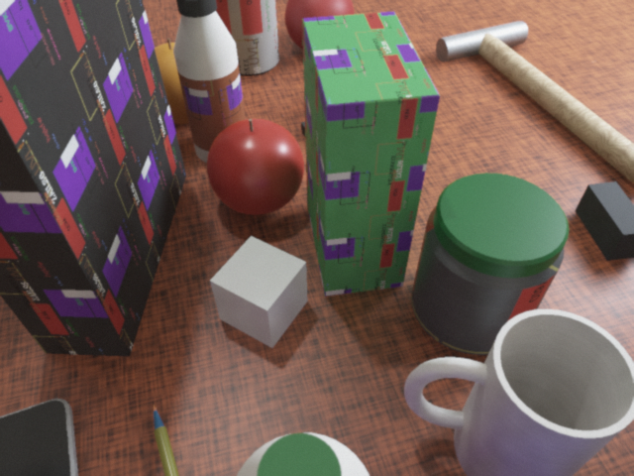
**Quick one: depth of the hammer near (540, 88), in mm? Leave out the unit.**
543

**Could you check if the spot at pixel (280, 325) is closer to the camera than 900 mm? True or false?**
True.

**Need depth of the spot at pixel (118, 317) from the camera. (in mm) Leave out the unit.**
340

